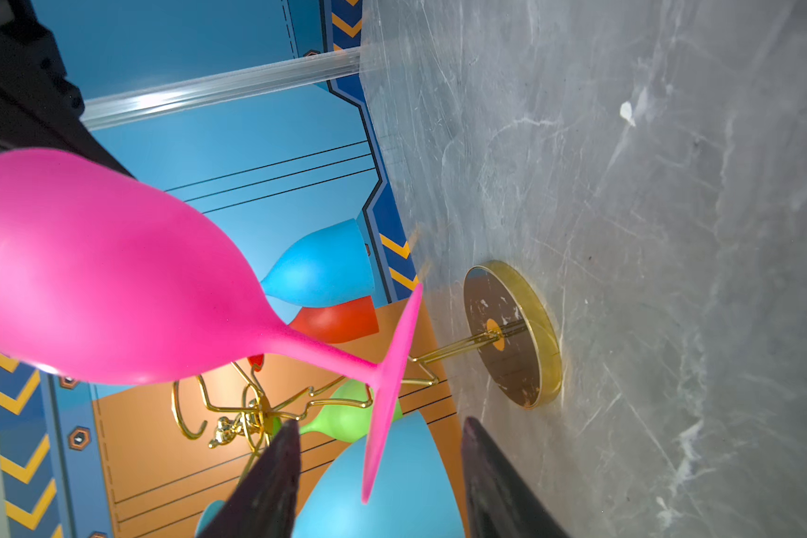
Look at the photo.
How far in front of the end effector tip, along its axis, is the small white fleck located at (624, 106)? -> 13.1 cm
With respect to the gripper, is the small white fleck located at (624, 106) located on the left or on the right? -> right
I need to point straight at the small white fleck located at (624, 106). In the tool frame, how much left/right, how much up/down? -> 14.0 cm right and 7.9 cm up
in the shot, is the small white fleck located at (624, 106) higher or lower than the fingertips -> higher
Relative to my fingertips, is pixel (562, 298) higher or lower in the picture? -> higher
